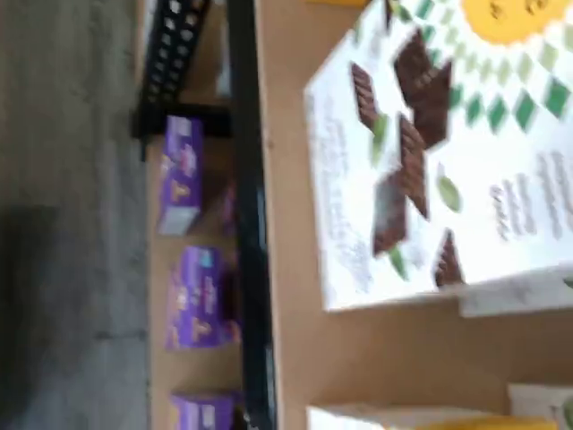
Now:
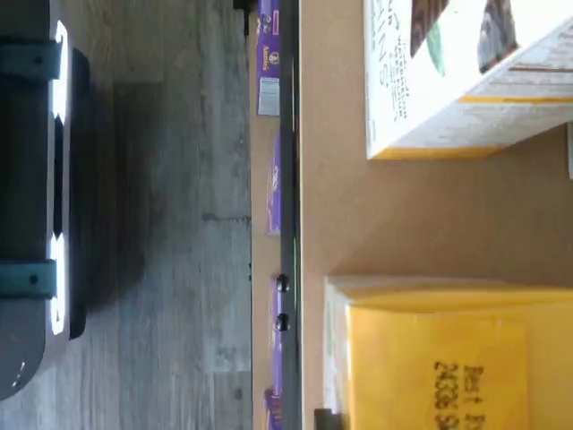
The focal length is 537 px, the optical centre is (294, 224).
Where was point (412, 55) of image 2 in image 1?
[373, 257]
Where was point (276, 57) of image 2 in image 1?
[185, 190]
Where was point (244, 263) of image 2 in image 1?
[140, 380]
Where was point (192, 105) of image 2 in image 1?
[87, 225]
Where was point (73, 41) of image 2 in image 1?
out of view
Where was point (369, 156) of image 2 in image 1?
[327, 310]
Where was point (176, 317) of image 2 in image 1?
out of view
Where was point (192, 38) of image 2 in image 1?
[87, 162]
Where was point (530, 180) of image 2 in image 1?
[434, 321]
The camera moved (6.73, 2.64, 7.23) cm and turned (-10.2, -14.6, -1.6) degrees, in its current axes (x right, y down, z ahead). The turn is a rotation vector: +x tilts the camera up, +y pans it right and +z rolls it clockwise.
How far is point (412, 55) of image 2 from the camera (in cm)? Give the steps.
Match in image 1: (373, 257)
Lens distortion: small
Without the rotation = (373, 257) rotated by (10.2, 14.6, 1.6) degrees = (523, 164)
Disparity in x = 523 - 412 = 111 px
Pixels from centre = 523 - 294 = 229 px
Depth = (focal length × move right - pixels from centre × move ahead) / disparity = (537 × 6.73 - 229 × 7.23) / 111 = (3614.01 - 1655.67) / 111 = 1958.34 / 111 = 17.6 cm
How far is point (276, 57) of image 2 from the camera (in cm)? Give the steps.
Match in image 1: (185, 190)
Lens distortion: small
Without the rotation = (185, 190) rotated by (10.2, 14.6, 1.6) degrees = (325, 92)
Disparity in x = 325 - 276 = 49 px
Pixels from centre = 325 - 294 = 31 px
Depth = (focal length × move right - pixels from centre × move ahead) / disparity = (537 × 6.73 - 31 × 7.23) / 49 = (3614.01 - 224.13) / 49 = 3389.88 / 49 = 69.2 cm
